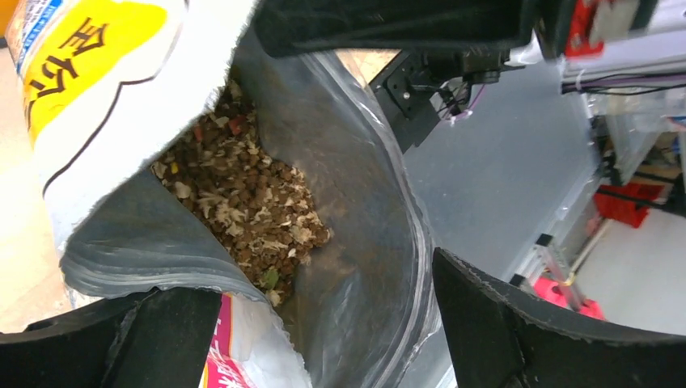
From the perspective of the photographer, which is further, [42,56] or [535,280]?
[535,280]

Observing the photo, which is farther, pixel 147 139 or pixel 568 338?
pixel 147 139

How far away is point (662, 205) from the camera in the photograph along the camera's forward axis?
6.322 feet

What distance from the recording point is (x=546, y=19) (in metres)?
0.076

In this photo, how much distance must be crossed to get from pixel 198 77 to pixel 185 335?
78 mm

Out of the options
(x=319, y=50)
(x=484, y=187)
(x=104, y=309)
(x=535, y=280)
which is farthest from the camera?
(x=535, y=280)

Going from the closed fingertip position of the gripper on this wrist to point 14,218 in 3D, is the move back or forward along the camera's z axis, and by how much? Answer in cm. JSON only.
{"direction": "forward", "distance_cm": 16.8}

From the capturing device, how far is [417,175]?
1.791 feet

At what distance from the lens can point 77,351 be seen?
64mm

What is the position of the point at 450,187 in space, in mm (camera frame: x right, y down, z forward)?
(171, -15, 585)

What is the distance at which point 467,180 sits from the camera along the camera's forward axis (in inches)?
23.76

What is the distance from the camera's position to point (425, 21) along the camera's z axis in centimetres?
9.4

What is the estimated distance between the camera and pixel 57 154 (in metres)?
0.098

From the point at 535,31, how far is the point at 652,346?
7.0 cm

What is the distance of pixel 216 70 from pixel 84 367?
0.074m

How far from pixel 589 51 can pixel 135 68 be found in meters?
0.118

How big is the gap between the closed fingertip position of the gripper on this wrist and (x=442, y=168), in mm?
458

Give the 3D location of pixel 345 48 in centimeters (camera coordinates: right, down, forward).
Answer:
(-0.1, -4.5, 10.5)

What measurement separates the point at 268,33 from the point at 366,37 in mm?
31

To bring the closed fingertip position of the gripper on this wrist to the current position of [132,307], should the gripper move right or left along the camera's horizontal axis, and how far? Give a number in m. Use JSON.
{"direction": "left", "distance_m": 0.044}

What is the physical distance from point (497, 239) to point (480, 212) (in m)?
0.083

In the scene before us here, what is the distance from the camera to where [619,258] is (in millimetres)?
2046

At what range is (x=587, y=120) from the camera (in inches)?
30.39

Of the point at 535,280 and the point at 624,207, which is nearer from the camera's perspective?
the point at 535,280

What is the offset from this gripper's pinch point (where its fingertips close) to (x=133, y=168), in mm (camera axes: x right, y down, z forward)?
(-49, -32, -57)

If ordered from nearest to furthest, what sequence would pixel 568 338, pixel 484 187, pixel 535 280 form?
1. pixel 568 338
2. pixel 484 187
3. pixel 535 280

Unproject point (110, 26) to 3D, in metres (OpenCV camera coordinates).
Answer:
(-0.077, -0.056, 0.112)
